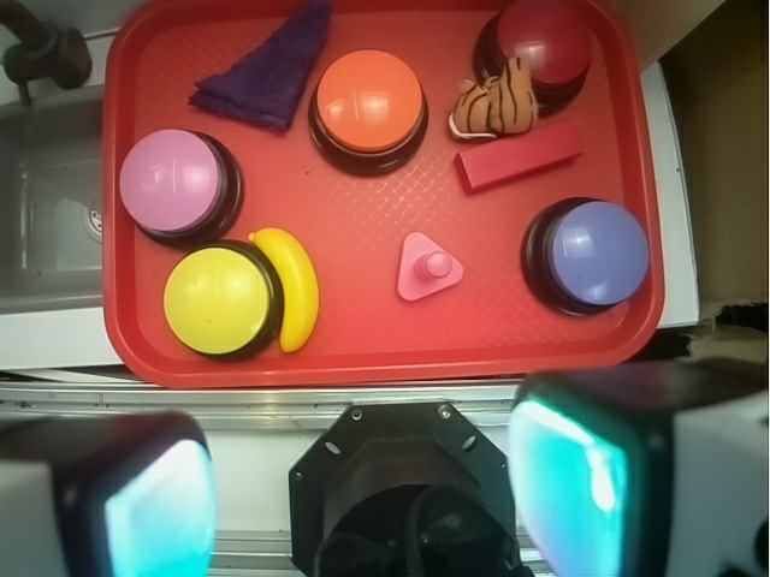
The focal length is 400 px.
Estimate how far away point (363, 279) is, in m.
0.293
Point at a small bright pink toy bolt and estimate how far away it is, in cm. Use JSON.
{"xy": [427, 266], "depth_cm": 24.0}
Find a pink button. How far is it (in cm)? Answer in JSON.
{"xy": [175, 182], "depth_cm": 26.0}
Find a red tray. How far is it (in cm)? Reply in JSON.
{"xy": [361, 210], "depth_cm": 29.4}
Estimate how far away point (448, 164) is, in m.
0.295
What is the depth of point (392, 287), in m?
0.293
